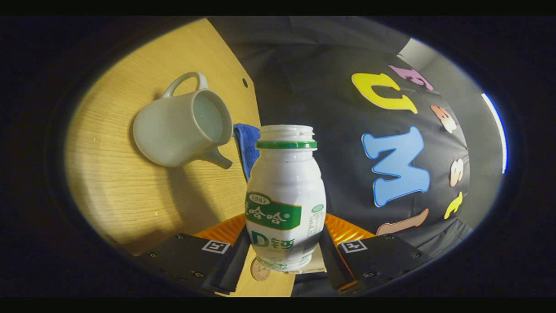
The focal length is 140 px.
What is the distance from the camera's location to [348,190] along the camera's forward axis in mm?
457

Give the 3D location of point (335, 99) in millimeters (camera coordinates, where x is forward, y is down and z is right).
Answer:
(494, -273, 240)

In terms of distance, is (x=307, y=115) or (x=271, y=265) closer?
(x=271, y=265)

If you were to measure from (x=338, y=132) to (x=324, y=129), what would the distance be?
0.181 ft

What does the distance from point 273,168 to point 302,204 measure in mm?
31

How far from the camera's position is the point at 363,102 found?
0.47 metres

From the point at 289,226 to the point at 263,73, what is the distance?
72.2 centimetres

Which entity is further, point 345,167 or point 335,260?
point 345,167

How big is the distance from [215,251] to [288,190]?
0.06m

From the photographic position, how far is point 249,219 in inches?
3.59

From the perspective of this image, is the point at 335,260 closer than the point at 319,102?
Yes

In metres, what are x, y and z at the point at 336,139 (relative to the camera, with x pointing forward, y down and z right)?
(0.480, -0.077, 0.218)

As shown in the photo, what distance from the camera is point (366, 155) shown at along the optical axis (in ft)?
1.49

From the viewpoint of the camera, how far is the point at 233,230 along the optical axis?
0.314 ft

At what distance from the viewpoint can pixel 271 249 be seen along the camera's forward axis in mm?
87

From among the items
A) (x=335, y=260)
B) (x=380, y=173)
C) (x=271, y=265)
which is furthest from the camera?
(x=380, y=173)

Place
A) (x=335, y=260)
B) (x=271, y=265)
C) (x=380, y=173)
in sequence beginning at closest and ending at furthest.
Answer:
(x=335, y=260), (x=271, y=265), (x=380, y=173)

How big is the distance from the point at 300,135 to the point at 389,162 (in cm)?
56.6

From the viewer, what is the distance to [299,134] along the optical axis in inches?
3.42

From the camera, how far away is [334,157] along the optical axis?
0.47m

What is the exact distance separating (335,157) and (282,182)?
1.459 ft

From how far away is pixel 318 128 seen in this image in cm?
49.6

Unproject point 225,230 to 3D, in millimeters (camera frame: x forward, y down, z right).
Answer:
(93, 69, -44)
